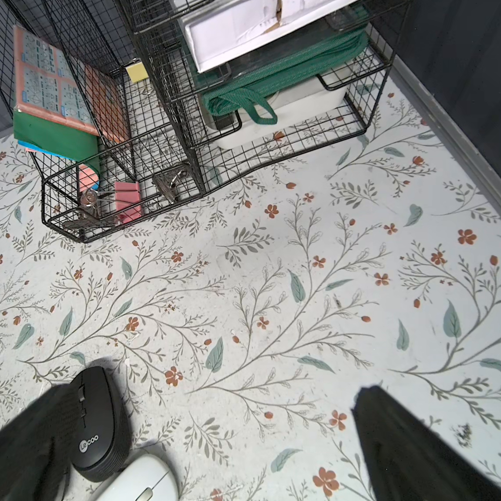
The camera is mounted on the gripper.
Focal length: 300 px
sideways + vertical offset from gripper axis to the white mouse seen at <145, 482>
left: 2.7 inches; down: 8.8 inches

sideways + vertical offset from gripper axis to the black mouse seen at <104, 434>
left: 4.5 inches; down: 8.2 inches

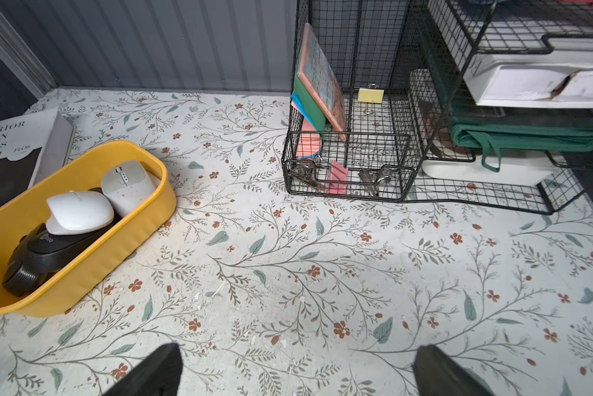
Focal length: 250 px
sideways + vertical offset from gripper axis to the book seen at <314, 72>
right: 0.8 inches; up: 4.1 inches

